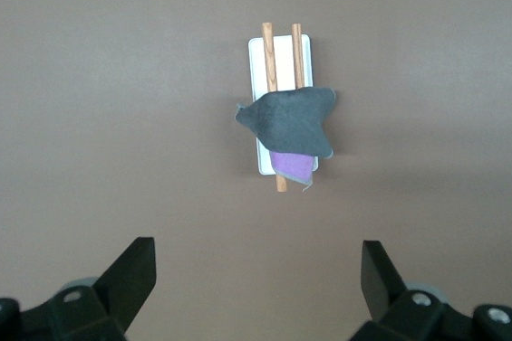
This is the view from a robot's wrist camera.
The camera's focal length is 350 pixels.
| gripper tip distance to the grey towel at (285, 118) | 33.2 centimeters |
